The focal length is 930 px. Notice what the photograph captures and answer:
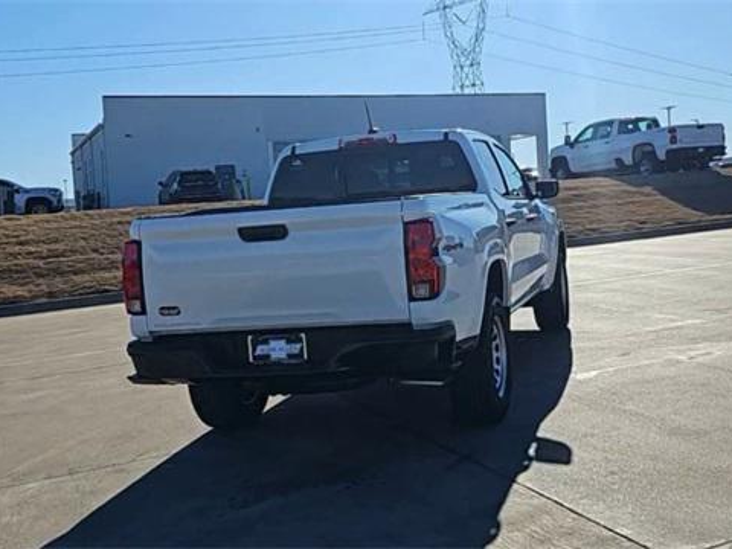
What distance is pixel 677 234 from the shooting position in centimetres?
2183

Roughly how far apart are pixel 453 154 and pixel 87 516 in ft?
12.6

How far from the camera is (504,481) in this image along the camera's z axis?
4.87 m

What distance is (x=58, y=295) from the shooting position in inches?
657

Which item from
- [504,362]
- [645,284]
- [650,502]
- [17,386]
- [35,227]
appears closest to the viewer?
[650,502]

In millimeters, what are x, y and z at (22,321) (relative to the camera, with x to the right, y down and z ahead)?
(-5495, 743, 14655)

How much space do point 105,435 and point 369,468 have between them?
2.16m

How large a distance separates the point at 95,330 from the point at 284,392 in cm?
779

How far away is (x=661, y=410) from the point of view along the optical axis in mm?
5992

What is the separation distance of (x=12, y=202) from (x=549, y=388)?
3117cm

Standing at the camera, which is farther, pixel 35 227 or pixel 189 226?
pixel 35 227

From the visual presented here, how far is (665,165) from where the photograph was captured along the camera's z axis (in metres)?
30.0

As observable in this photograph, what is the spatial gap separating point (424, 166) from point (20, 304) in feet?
36.4

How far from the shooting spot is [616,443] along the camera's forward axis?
212 inches

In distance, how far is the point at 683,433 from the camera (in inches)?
215

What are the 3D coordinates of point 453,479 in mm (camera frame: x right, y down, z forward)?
(464, 1088, 4935)

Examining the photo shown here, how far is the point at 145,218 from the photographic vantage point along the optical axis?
18.1 feet

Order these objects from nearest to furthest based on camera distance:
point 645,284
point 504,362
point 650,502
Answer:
point 650,502 < point 504,362 < point 645,284

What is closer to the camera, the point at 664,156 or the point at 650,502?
the point at 650,502

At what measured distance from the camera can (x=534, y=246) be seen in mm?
8097

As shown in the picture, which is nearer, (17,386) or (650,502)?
(650,502)

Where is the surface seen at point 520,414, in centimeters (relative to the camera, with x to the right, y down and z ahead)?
(103, 93, 619)

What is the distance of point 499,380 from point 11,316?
1172 centimetres
